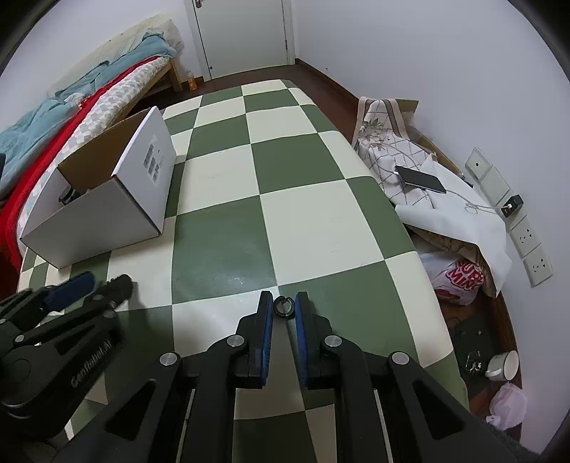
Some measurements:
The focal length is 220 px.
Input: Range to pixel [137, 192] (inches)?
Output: I'd estimate 5.1 in.
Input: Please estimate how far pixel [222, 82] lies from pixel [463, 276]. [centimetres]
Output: Close to 212.2 cm.
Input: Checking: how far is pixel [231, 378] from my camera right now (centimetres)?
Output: Pixel [231, 378] sits about 6.1 cm away.
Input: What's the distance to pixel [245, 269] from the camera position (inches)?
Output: Depth: 5.6 in.
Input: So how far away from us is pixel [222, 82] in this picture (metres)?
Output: I'd estimate 1.530 m.
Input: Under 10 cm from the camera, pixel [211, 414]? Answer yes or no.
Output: yes
